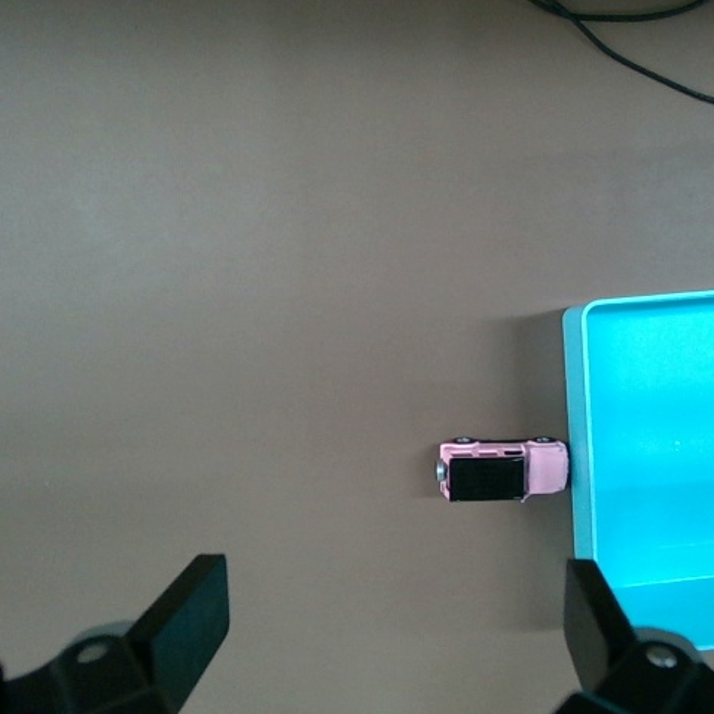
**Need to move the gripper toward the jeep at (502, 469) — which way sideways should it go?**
Right

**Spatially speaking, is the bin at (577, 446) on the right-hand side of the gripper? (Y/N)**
Y

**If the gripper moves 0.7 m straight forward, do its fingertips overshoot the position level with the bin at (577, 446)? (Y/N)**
Y

